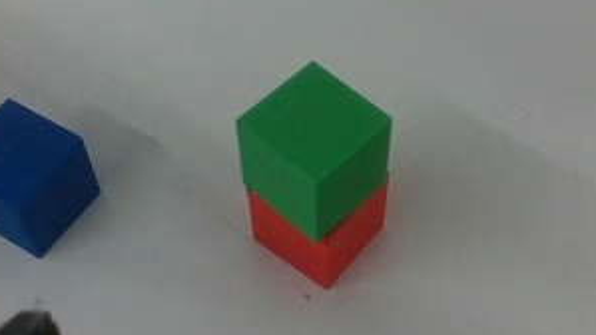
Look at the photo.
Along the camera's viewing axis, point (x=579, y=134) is 52 centimetres out.
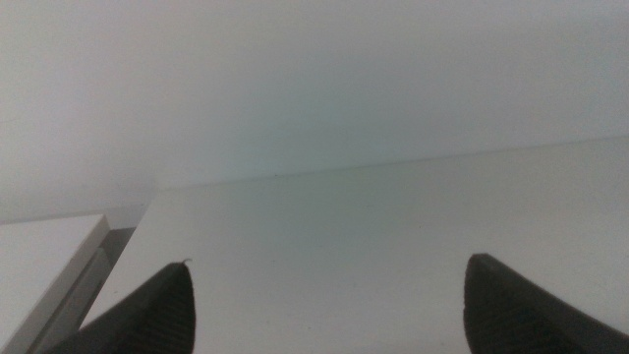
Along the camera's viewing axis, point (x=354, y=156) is 64 centimetres out.
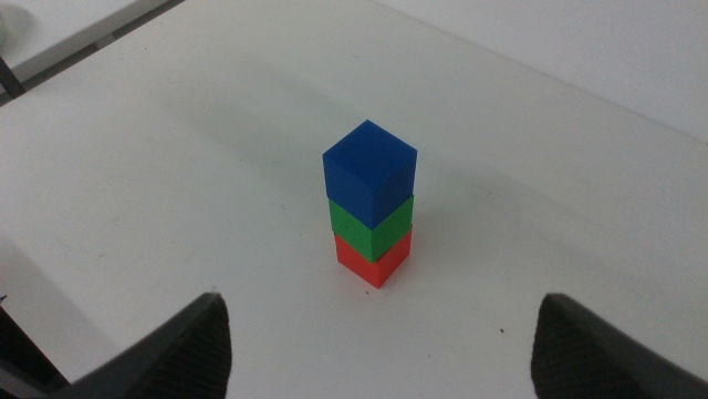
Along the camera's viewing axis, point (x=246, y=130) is 58 centimetres out.
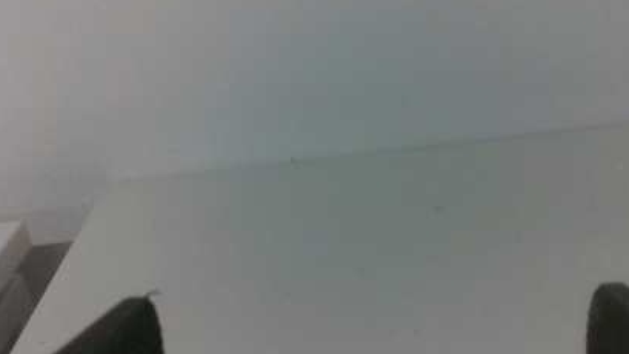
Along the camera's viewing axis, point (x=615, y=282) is 42 centimetres out.
